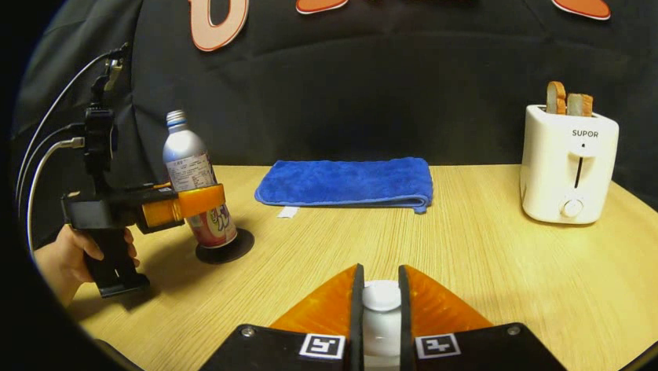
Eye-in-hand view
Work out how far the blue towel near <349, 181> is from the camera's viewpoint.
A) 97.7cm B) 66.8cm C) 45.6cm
C) 45.6cm
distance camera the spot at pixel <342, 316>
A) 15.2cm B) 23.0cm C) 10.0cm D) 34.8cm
C) 10.0cm
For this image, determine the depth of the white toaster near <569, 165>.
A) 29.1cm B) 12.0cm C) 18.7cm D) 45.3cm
C) 18.7cm
